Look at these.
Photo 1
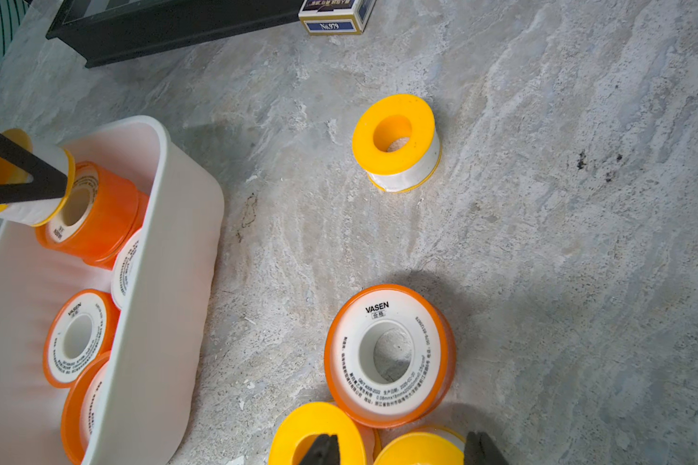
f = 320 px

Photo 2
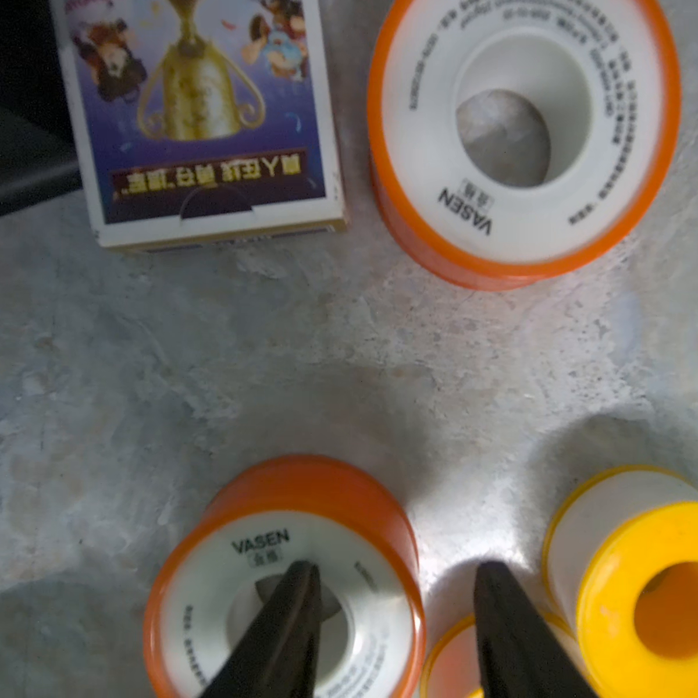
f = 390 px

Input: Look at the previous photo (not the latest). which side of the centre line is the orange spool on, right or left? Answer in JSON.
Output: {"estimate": "left"}
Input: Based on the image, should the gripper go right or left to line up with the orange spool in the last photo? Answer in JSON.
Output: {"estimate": "right"}
